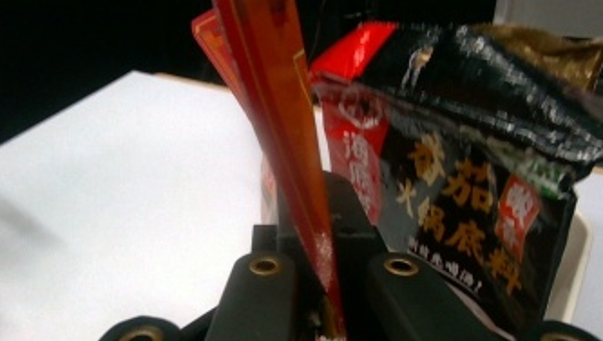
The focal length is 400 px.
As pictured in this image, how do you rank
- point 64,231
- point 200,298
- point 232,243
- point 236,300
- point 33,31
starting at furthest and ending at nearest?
point 33,31
point 64,231
point 232,243
point 200,298
point 236,300

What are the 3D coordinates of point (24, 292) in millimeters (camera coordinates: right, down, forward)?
(-268, 118, 355)

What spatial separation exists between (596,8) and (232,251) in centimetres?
153.3

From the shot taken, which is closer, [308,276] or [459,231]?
[308,276]

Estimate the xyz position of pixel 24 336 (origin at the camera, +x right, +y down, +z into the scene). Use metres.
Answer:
(-0.241, 0.144, 0.317)

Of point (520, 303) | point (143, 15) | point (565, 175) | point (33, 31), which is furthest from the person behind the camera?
point (143, 15)

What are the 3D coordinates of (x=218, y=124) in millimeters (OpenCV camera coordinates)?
(-118, -65, 553)

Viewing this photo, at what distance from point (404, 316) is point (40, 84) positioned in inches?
55.20

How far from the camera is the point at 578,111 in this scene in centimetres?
13.4

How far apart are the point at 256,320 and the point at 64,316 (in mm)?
354

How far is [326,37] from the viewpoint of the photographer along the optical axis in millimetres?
1663

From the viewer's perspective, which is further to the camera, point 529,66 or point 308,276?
point 529,66

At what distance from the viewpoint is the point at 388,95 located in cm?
17.6

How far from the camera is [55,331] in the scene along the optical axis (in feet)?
1.042

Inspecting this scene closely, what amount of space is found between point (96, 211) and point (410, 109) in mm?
393

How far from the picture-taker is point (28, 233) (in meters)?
0.422

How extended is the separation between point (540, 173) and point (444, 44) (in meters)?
0.061

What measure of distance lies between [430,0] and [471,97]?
218.4 centimetres

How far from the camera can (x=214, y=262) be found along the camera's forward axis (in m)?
0.357

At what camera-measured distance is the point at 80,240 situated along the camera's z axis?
0.402 metres

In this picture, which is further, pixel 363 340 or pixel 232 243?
pixel 232 243

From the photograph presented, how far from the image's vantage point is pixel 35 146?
1.906 feet

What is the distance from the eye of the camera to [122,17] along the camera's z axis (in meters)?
1.368
